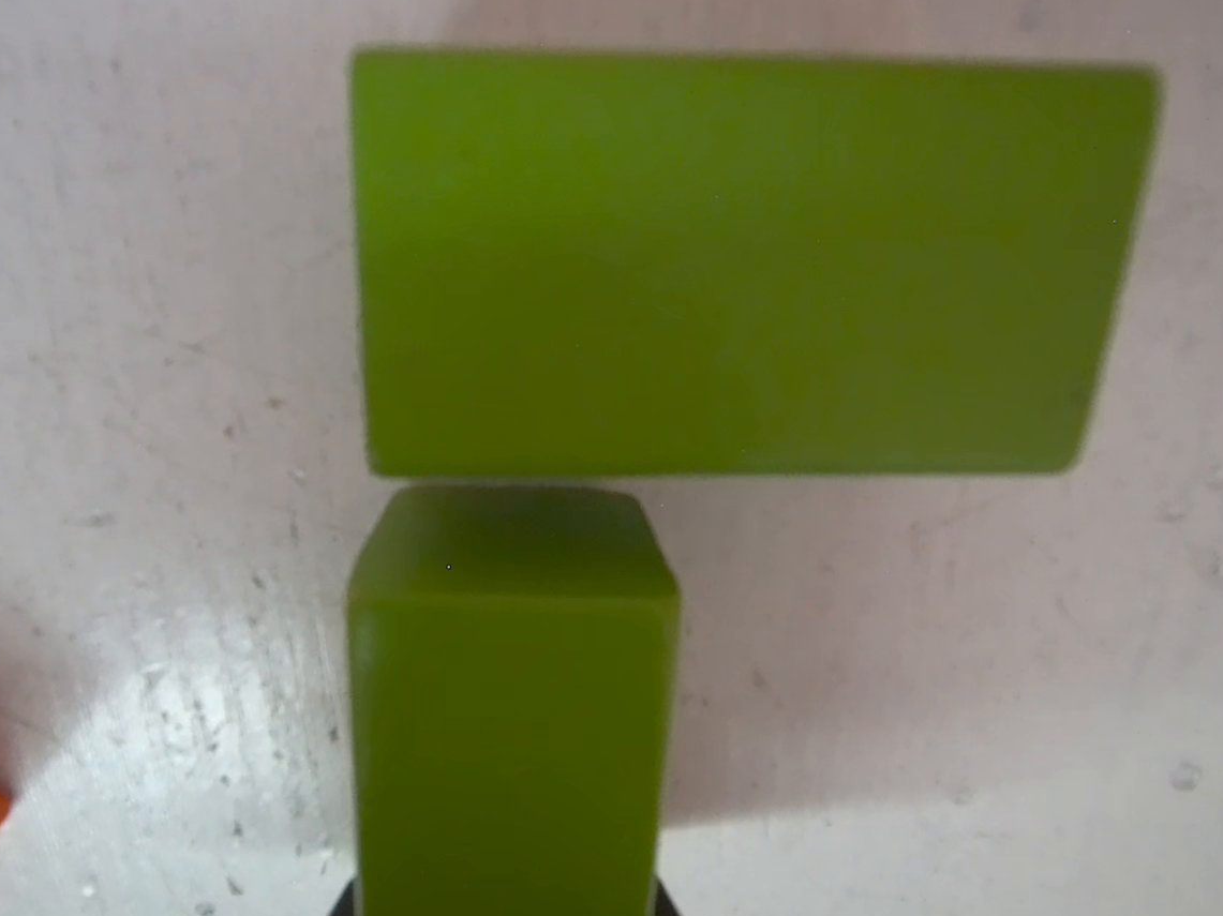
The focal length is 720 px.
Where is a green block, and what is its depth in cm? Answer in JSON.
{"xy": [507, 806], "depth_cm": 6.9}
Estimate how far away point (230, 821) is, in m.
0.104
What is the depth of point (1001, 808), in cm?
11.0
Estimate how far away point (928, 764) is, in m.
0.107
